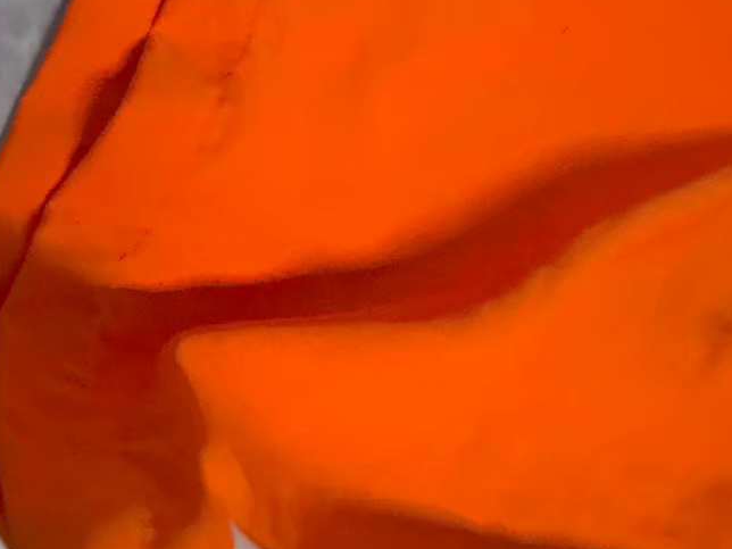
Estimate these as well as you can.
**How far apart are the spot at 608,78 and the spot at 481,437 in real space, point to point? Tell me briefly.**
A string stretched from the spot at 608,78 to the spot at 481,437 would measure 4.3 in.

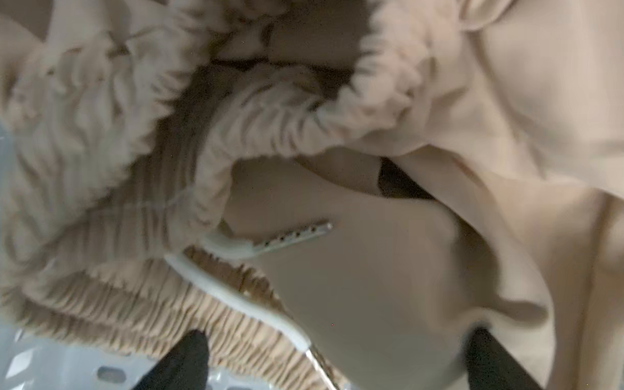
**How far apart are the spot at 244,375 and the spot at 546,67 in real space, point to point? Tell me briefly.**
A string stretched from the spot at 244,375 to the spot at 546,67 would measure 5.1 in.

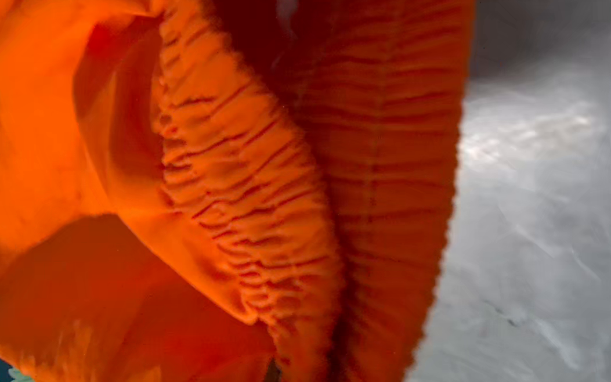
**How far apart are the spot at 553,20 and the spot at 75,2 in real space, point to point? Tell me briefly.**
A string stretched from the spot at 553,20 to the spot at 75,2 would measure 6.7 in.

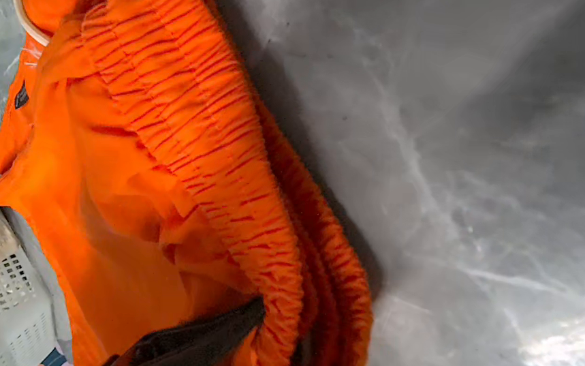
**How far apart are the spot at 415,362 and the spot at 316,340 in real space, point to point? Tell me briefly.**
A string stretched from the spot at 415,362 to the spot at 316,340 would measure 1.3 in.

